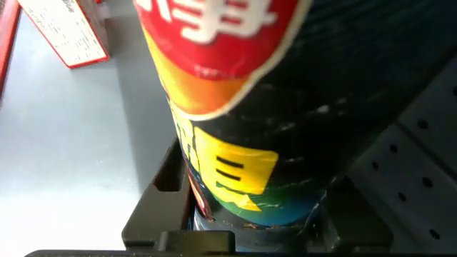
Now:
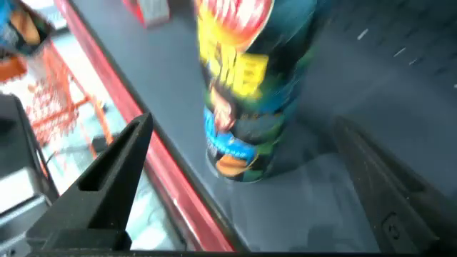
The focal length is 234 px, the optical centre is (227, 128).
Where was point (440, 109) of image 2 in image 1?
out of view
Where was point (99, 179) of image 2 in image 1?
on the gripper
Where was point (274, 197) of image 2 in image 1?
out of view
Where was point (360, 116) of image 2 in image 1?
out of view
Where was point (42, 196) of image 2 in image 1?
out of view
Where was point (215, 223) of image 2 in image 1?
out of view
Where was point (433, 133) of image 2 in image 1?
out of view
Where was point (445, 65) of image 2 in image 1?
out of view
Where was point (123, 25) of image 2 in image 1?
[45, 61]
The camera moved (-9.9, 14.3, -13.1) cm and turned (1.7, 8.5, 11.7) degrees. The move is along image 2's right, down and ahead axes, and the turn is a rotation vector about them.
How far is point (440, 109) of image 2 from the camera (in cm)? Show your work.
In image 1: out of view, so can't triangulate
Depth ≈ 26.4 cm
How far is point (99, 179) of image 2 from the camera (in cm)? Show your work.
In image 1: it moves with the camera, so can't triangulate
Depth ≈ 8.4 cm
